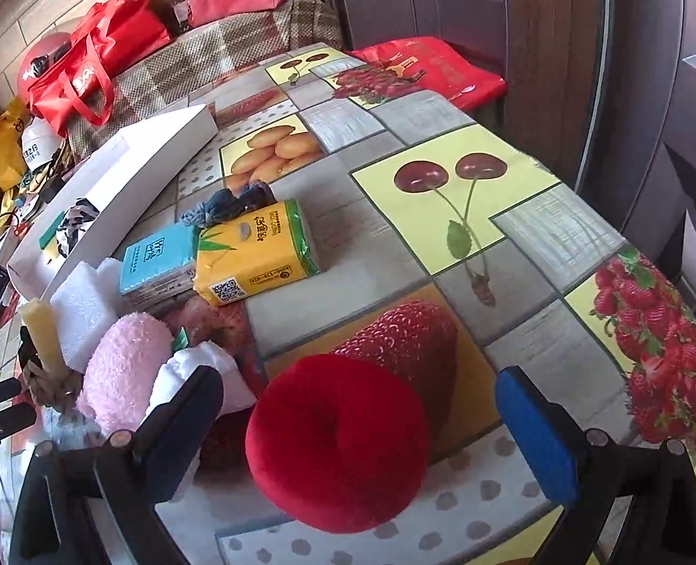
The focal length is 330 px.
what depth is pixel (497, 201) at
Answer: 191mm
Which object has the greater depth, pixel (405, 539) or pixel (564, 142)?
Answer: pixel (564, 142)
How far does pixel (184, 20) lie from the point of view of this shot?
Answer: 568mm
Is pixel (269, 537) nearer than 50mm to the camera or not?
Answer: no
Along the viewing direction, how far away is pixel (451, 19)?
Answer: 490mm
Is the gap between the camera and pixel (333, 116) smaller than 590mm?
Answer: yes
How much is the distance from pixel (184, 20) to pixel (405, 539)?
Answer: 1022mm
